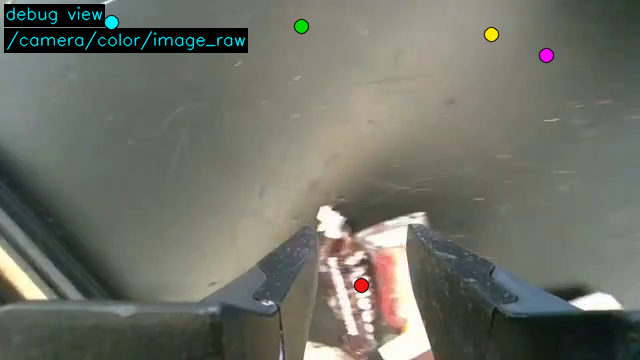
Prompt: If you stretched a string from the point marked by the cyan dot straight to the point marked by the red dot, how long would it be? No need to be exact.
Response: Approx. 23 cm

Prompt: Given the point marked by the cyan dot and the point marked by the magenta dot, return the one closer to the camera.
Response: The point marked by the magenta dot

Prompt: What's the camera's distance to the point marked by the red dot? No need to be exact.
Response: Approx. 19 cm

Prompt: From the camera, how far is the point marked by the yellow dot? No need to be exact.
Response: Approx. 18 cm

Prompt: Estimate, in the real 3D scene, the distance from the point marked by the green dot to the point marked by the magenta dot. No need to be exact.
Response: Approx. 14 cm

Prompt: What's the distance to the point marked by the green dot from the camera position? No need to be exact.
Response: Approx. 19 cm

